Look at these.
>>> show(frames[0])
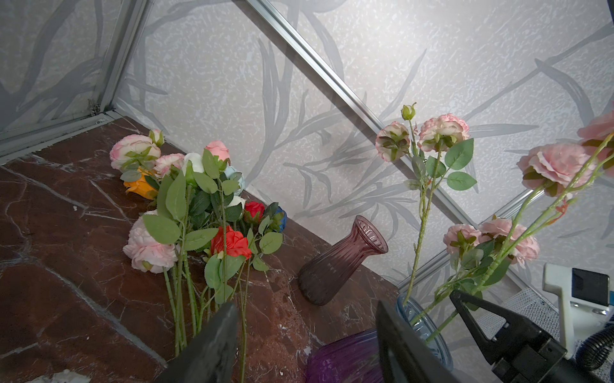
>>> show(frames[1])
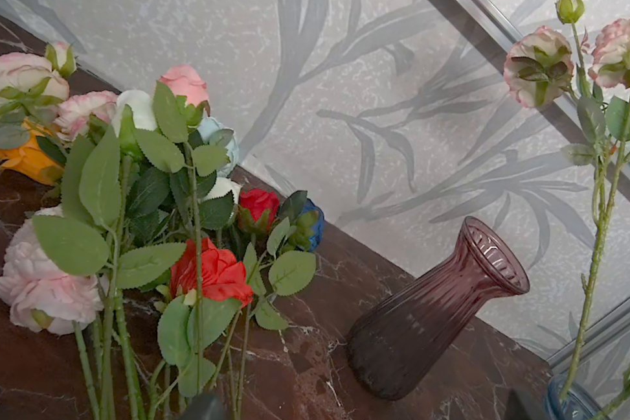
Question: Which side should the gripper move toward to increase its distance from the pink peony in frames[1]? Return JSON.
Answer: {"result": "right"}

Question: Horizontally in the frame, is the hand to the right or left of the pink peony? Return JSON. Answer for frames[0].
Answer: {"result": "right"}

